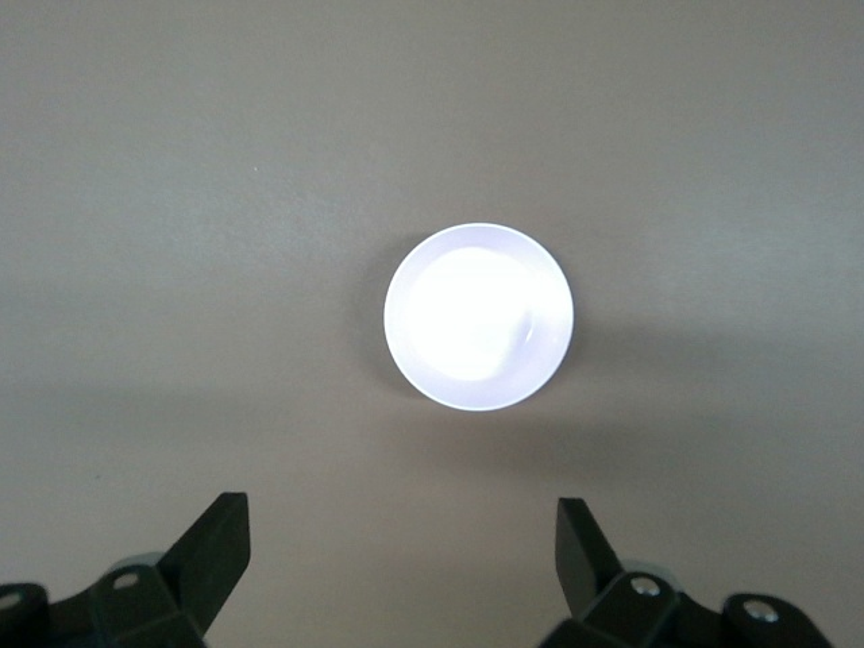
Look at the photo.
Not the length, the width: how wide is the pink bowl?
roughly 12.6 cm

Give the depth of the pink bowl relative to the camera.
roughly 37.7 cm

